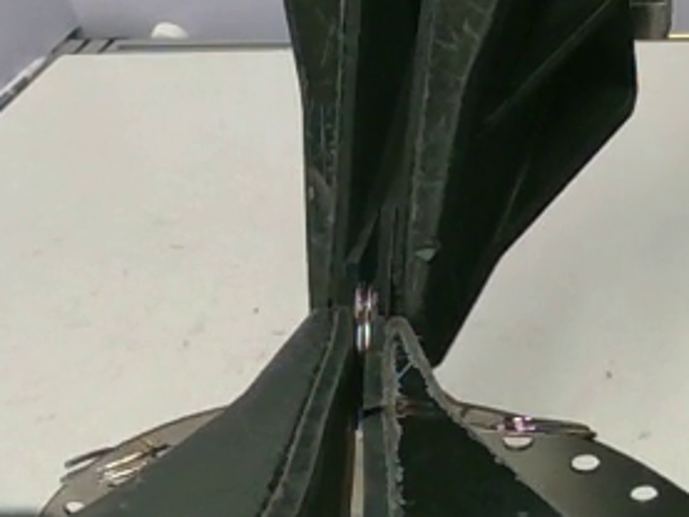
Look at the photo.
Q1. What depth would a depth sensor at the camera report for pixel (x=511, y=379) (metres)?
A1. 0.565 m

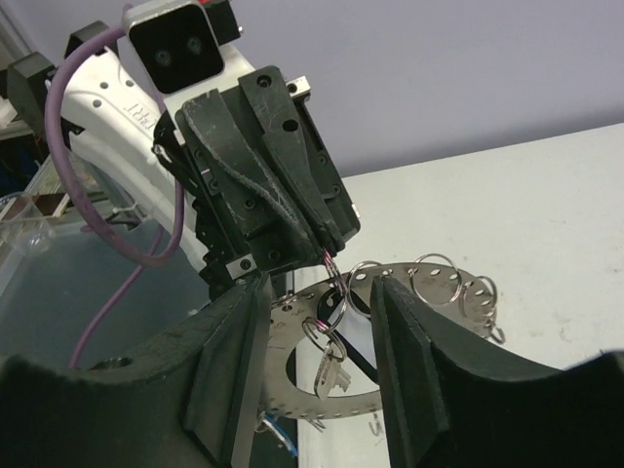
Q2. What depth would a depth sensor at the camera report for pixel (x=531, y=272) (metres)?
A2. 0.541 m

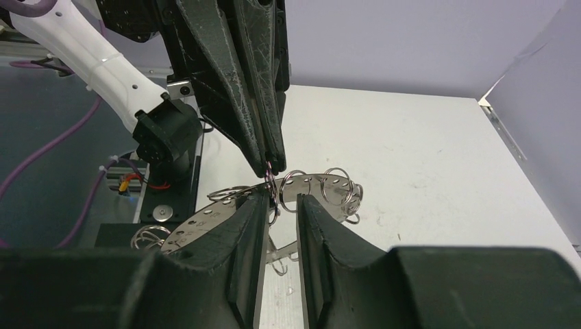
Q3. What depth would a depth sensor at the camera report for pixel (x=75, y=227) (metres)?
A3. 0.433 m

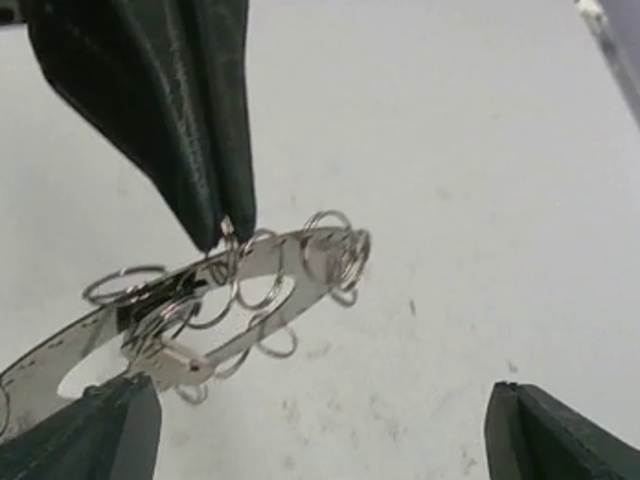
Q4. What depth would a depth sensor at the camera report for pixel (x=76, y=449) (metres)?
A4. 0.107 m

